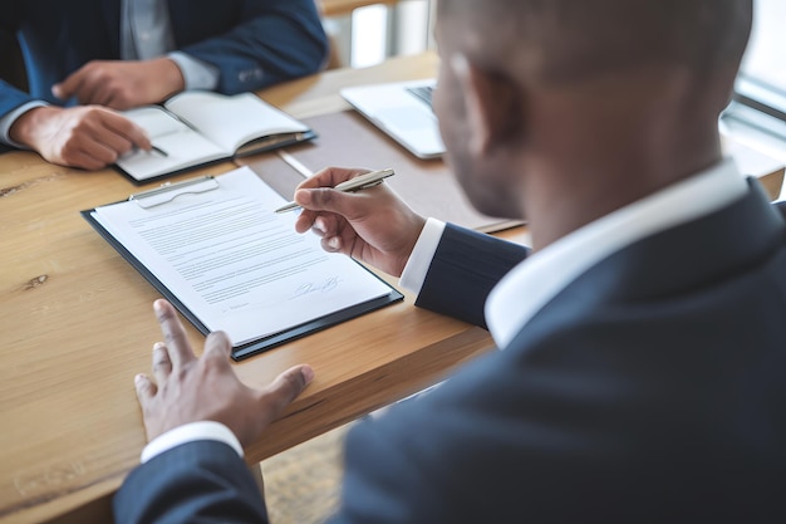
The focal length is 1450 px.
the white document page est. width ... 0.18 meters
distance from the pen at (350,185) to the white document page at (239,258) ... 0.15 meters
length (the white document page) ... 0.34 meters
